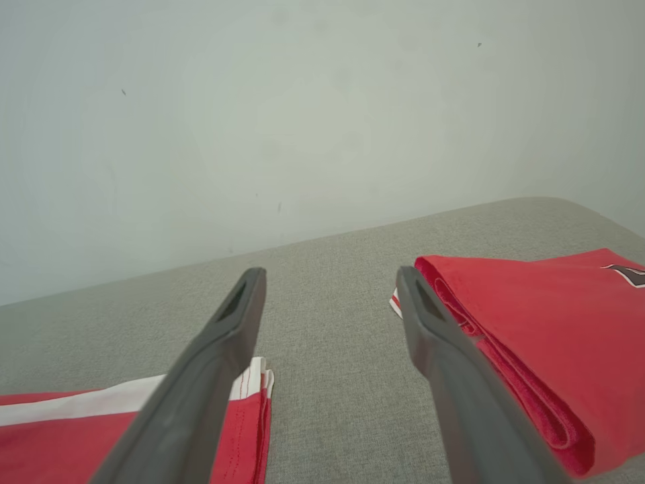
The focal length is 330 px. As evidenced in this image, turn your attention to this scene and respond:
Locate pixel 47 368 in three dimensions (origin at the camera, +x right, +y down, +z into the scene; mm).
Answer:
(-262, 121, 321)

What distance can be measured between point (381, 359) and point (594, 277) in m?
0.17

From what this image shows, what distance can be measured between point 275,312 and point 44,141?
514 mm

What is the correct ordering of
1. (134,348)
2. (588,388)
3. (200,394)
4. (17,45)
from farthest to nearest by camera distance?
(17,45) → (134,348) → (588,388) → (200,394)

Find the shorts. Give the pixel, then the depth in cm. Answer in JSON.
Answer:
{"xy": [46, 436], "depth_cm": 23.0}

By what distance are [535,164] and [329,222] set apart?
385mm

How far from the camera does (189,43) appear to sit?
18.78 inches

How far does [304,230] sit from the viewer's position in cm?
62.4

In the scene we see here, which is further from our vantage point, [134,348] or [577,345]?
[134,348]

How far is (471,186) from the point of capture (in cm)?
58.5

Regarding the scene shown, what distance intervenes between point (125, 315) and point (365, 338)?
0.27 meters

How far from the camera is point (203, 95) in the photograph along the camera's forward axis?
0.51 m

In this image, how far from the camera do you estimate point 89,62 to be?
19.15 inches

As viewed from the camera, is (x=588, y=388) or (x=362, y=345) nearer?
(x=588, y=388)

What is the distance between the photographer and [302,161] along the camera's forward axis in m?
0.56

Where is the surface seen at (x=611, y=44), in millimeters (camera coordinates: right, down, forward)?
(452, -310, 472)

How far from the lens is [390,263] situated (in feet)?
1.15

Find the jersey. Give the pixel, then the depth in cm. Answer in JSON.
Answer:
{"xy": [584, 336], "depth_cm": 19.0}

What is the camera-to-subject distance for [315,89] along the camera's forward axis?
50.9 cm
